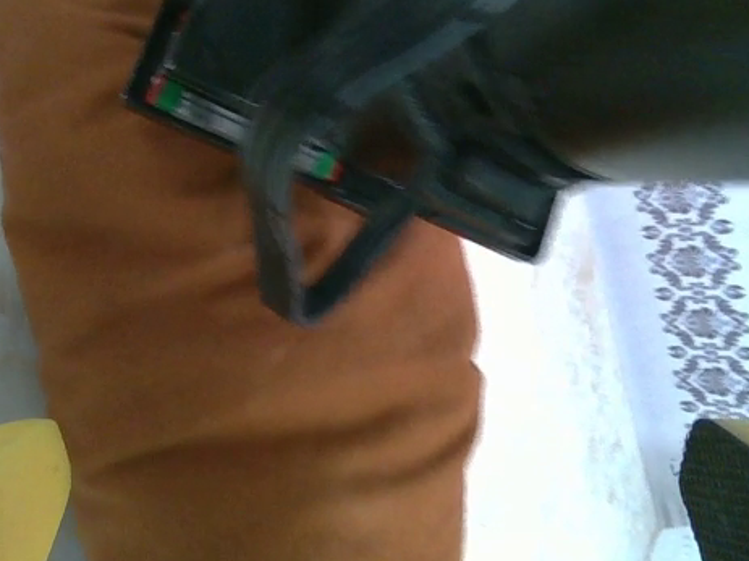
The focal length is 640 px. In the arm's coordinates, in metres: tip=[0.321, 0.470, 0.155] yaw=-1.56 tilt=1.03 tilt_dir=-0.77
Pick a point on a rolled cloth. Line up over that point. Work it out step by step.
Rolled cloth: at (232, 351)
Where the gripper would land: (89, 411)
Error right in the image ≈ 0.022 m
Error up in the image ≈ 0.014 m
Image right, in the arm's axes = (cos(yaw), sin(yaw)) = (cos(-1.56), sin(-1.56)) = (0.011, -1.000)
Image up, in the arm's axes = (-sin(yaw), cos(yaw)) = (1.000, 0.011)
Move = error right * image right + error up * image up = 0.022 * (0.011, -1.000) + 0.014 * (1.000, 0.011) = (0.014, -0.022) m
Goal = tip + move = (0.321, 0.470) + (0.014, -0.022) = (0.335, 0.448) m
Length of the move = sqrt(0.014^2 + (-0.022)^2) = 0.026 m
Lined up already (within 0.02 m)? 0.026 >= 0.02, so no
